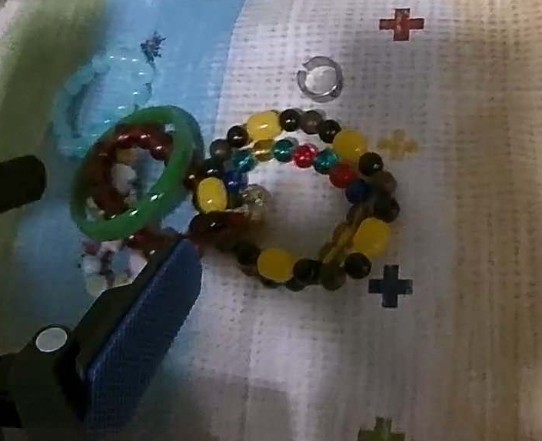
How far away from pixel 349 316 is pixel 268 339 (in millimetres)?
33

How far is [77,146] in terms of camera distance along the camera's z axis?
9.66 inches

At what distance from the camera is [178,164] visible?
205 mm

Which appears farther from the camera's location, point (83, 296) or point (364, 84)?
point (83, 296)

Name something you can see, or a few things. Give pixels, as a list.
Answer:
- bangle [138,183]
- yellow bead bracelet [292,198]

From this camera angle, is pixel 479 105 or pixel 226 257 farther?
pixel 226 257

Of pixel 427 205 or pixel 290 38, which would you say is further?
pixel 290 38

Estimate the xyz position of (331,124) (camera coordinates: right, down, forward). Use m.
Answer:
(0.024, -0.039, 0.187)

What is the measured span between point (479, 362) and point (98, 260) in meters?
0.169

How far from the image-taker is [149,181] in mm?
222

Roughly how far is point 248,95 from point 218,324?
102 mm

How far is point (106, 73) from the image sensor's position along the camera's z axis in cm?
25.5

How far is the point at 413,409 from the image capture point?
152 mm

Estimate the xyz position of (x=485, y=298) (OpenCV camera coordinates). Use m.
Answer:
(0.073, 0.030, 0.154)

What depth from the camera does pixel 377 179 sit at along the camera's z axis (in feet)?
0.573

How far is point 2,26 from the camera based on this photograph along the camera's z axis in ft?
1.040

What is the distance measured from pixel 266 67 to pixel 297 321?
0.115 metres

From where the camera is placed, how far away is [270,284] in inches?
7.32
